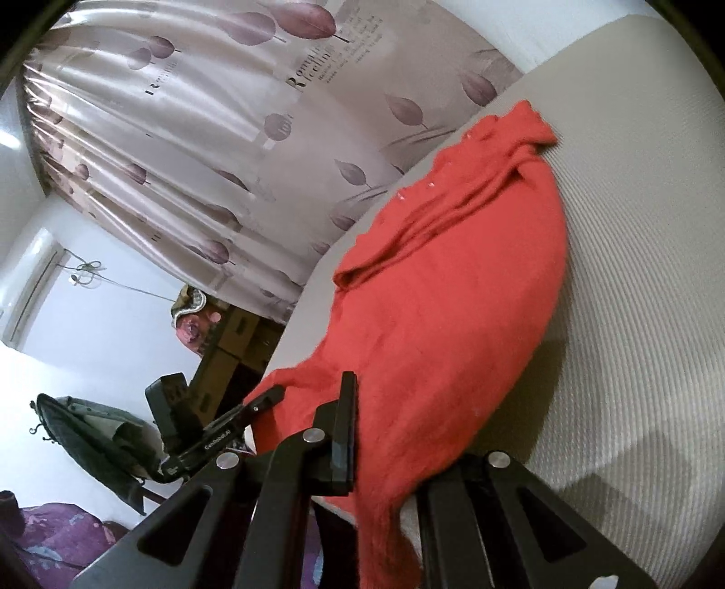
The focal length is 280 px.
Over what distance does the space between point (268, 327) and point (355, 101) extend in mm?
1109

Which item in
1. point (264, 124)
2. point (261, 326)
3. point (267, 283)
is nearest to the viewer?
point (264, 124)

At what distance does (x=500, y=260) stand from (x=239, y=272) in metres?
1.03

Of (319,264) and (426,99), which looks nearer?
(426,99)

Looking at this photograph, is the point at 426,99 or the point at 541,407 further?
the point at 426,99

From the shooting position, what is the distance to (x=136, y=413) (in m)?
1.17

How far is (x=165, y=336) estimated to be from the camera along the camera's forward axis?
140.9cm

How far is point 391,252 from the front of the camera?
1.161ft

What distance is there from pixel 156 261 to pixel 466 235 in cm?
143.5

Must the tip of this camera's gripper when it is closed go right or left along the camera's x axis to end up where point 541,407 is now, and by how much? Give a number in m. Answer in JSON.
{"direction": "right", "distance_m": 0.086}

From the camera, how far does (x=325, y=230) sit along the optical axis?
0.81 m

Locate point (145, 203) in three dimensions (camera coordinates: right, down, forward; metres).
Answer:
(-0.886, -0.429, 0.832)

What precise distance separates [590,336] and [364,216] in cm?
64.7

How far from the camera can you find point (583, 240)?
127 millimetres

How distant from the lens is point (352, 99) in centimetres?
42.5

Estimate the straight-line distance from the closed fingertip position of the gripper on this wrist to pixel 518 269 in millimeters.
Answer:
120

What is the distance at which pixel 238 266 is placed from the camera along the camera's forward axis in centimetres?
100.5

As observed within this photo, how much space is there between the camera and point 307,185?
0.68 m

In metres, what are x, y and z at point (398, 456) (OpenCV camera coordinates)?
(0.010, 0.041, 0.068)

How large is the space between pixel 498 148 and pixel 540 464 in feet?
0.89

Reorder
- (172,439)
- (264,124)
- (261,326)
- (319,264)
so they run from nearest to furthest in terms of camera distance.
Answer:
1. (172,439)
2. (264,124)
3. (319,264)
4. (261,326)

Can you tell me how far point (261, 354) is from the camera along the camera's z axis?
4.217 ft

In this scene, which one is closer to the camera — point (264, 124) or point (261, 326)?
point (264, 124)

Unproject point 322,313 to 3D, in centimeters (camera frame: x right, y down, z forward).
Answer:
(-7.4, 1.1, 54.1)

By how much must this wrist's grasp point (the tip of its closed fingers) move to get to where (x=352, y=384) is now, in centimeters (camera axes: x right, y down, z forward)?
(-0.4, -0.6, -2.4)

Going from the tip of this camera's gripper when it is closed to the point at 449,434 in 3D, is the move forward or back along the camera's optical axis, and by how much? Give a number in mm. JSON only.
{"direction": "back", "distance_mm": 58}

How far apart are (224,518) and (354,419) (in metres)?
0.05
